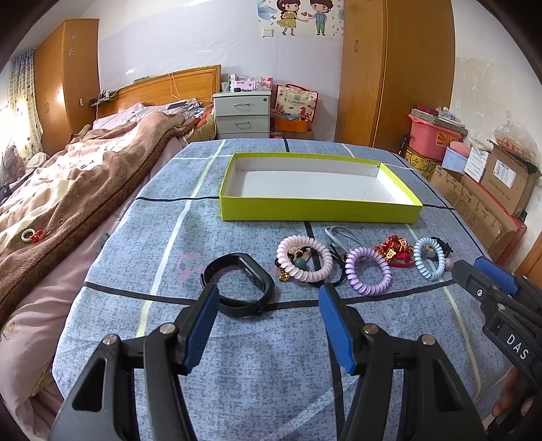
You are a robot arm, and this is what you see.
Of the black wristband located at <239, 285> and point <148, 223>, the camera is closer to the black wristband located at <239, 285>.
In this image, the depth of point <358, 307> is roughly 161 mm.
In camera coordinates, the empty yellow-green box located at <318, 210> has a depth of 238 mm.
